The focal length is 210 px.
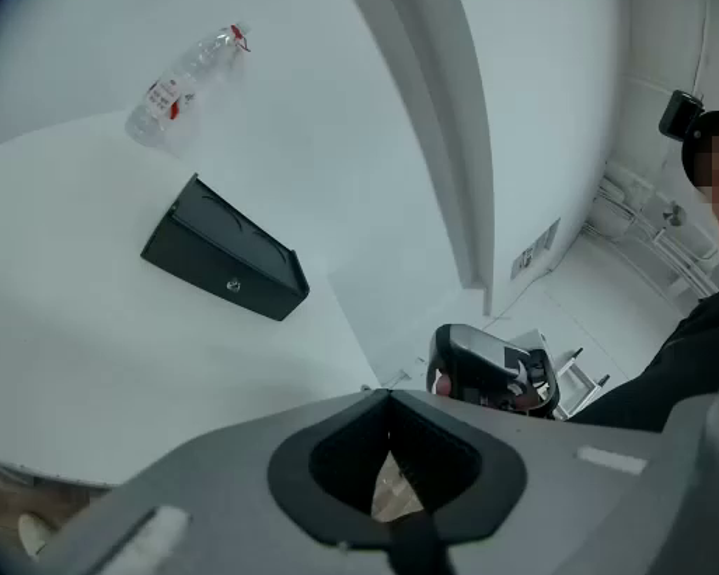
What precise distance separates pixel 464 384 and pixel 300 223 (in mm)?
635

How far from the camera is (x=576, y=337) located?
1.345m

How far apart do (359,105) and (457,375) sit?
63.9cm

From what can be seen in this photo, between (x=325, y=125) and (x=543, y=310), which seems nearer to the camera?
(x=325, y=125)

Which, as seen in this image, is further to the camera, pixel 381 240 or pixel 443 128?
pixel 381 240

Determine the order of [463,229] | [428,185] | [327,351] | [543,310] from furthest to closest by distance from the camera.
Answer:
[543,310]
[463,229]
[428,185]
[327,351]

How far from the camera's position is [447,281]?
1.275 metres

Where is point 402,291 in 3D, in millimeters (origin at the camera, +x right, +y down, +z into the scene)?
(238, 19, 1139)

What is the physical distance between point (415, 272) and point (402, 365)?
119.4 centimetres

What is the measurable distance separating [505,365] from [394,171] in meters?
0.666

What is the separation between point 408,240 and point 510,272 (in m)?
0.910

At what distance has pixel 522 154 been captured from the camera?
1.864 feet

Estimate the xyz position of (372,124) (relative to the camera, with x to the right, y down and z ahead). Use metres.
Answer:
(0.025, -0.457, 0.507)

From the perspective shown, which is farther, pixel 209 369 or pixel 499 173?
pixel 499 173

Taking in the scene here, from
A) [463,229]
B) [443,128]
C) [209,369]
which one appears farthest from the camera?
[463,229]

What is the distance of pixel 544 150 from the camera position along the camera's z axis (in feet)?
1.945

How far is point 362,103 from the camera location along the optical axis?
457 mm

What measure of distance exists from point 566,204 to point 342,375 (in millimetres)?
1693

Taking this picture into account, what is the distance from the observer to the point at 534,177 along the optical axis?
26.76 inches

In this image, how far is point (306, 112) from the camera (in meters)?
0.436

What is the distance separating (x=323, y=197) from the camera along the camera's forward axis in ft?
2.031

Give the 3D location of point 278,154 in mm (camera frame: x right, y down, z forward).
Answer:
(-215, -340, 487)

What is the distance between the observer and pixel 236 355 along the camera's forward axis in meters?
0.251
